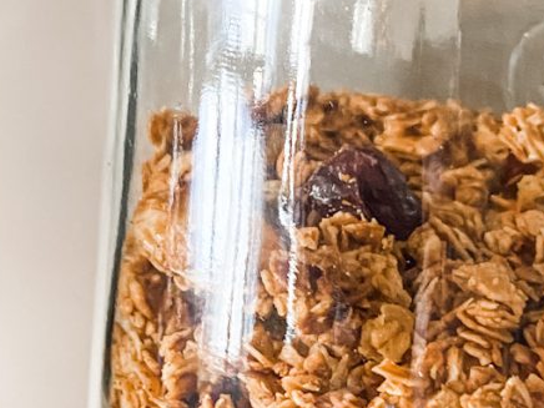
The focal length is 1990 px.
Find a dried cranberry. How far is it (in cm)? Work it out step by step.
Pixel: (363, 191)
Edge pixels: (310, 177), (421, 207)
Size in the image = sqrt((421 - 310)**2 + (207 - 177)**2) = 115 px
Real size ~ 1.1 cm
Depth = focal length * real size / size in the image = 1990 * 1.1 / 115 = 19.0 cm
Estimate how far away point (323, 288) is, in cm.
18.7
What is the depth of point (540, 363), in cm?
17.8
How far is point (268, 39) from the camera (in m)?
0.20
